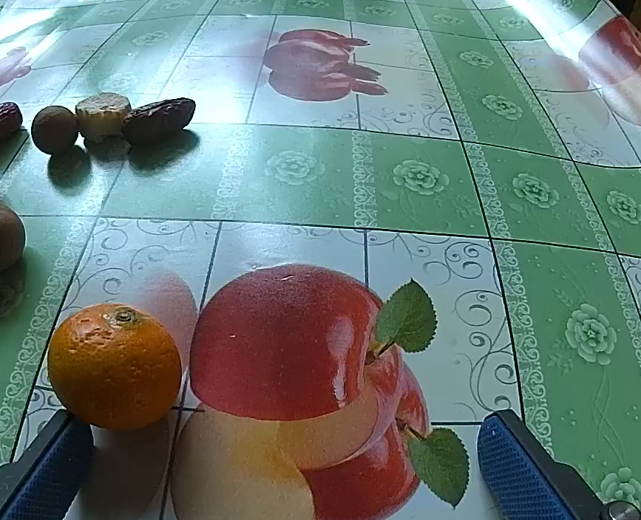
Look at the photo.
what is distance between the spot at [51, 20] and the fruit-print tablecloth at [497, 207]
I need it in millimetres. 358 millimeters.
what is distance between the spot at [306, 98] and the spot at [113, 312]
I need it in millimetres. 147 millimeters.
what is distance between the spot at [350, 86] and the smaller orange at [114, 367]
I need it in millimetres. 181 millimeters.
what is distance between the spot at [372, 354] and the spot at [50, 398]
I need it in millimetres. 94 millimeters.
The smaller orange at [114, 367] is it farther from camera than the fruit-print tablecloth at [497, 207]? No.
